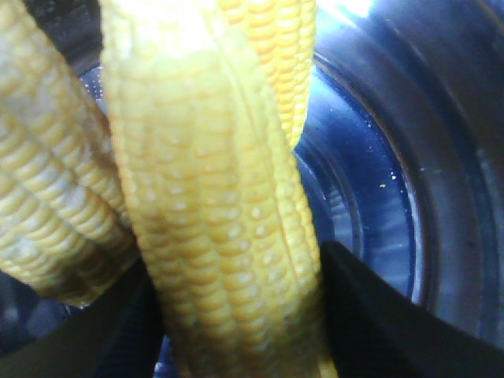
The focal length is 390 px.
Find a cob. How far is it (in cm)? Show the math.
Position in the image: (217, 205)
Endpoints: (128, 209), (296, 170)
Span in the image = sqrt((296 - 128)**2 + (209 - 170)**2) = 172 px
Actual span ~ 3.8 cm
Distance from the camera = focal length * actual span / span in the image = 390 * 3.8 / 172 = 8.6 cm
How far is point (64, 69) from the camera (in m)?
0.088
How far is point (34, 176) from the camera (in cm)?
8.4
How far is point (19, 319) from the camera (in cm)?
15.0
